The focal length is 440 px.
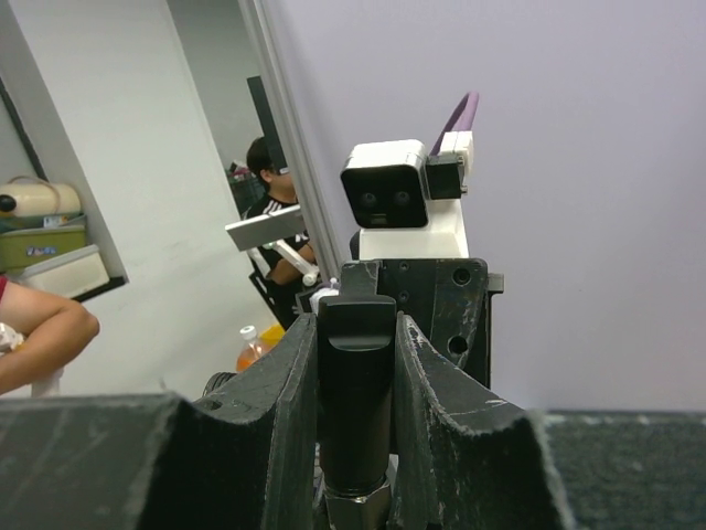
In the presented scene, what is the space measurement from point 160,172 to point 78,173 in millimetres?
425

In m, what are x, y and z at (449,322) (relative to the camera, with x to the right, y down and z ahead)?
(0.039, 0.023, 0.194)

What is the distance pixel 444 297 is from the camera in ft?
0.655

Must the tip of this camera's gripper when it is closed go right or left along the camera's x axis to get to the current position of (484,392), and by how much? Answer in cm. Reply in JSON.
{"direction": "right", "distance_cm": 2.4}

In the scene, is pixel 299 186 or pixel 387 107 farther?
pixel 299 186

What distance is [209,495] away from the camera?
0.150 ft

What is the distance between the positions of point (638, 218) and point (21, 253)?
2304 millimetres

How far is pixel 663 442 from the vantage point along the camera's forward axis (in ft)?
0.103

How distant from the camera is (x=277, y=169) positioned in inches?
40.75

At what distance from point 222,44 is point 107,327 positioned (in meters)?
2.121

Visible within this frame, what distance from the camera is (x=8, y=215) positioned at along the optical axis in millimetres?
1853

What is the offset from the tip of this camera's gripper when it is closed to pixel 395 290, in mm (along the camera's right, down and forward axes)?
(19, -8, 72)

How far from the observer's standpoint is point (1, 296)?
0.803 m

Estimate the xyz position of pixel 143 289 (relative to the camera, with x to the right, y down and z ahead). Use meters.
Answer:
(-1.178, 0.097, 2.331)

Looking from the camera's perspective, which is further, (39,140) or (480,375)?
(39,140)

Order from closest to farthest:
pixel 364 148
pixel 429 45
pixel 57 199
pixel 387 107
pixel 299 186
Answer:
1. pixel 364 148
2. pixel 429 45
3. pixel 387 107
4. pixel 299 186
5. pixel 57 199

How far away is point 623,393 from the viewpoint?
620mm

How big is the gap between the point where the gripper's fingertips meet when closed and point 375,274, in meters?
0.068

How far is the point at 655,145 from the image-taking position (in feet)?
1.658

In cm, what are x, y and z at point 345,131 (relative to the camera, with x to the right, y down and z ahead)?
(-2.5, -22.1, 68.7)

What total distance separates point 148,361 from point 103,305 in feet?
1.259

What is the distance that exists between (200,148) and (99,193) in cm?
73.0

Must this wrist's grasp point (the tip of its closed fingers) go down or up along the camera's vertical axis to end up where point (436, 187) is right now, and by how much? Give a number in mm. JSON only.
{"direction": "up", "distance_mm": 62}

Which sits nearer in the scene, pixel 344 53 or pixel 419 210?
pixel 419 210

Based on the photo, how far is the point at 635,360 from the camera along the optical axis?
599 millimetres

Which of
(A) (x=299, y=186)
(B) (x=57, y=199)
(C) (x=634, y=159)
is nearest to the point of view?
(C) (x=634, y=159)

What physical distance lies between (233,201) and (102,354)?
1.250m
